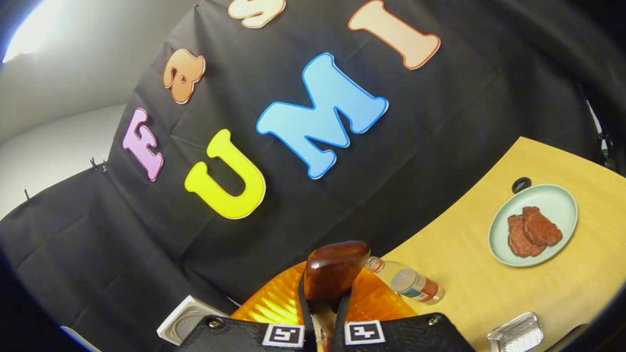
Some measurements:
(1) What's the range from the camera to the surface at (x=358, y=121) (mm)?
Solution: Depth: 650 mm.
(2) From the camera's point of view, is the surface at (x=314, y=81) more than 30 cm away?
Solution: yes
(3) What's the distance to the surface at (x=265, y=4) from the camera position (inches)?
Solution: Around 24 in.
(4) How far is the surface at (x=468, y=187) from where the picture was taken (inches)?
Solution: 24 in or so.
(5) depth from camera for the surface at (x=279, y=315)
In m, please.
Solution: About 0.08 m.
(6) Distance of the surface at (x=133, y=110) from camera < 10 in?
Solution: no
